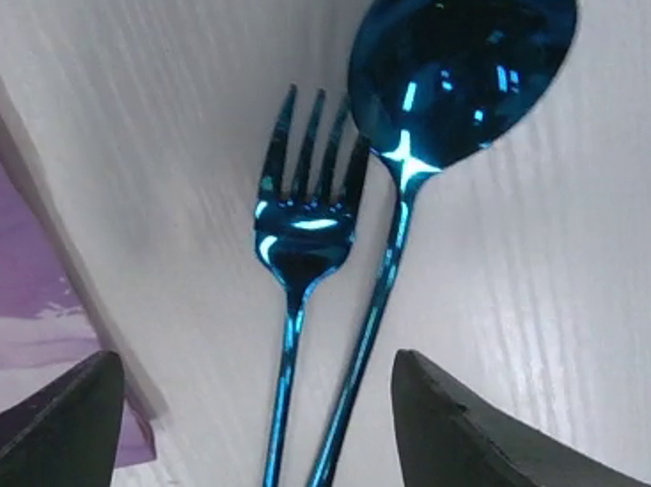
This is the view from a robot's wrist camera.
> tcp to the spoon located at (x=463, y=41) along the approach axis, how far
2.7 centimeters
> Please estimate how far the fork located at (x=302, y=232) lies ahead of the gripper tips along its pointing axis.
3.0 centimeters
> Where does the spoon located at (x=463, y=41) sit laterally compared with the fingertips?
3.7 centimeters right
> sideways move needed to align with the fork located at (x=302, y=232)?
1.1 centimeters right
